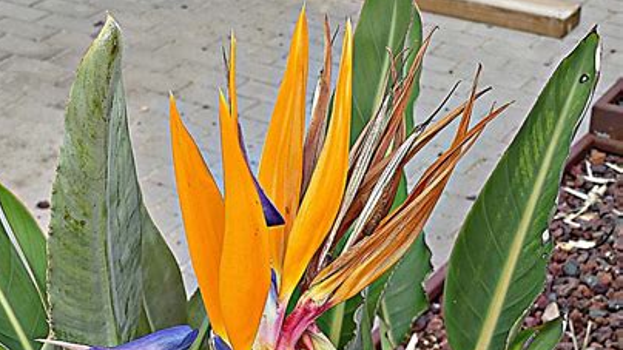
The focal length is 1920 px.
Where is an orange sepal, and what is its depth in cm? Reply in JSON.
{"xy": [321, 182], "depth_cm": 83.5}
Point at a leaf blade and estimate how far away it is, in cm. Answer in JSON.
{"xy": [515, 221], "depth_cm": 111.8}
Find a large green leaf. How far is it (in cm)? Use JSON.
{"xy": [96, 212], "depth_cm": 95.0}
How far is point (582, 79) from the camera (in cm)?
107.6
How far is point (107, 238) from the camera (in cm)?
96.0
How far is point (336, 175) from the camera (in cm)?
82.9
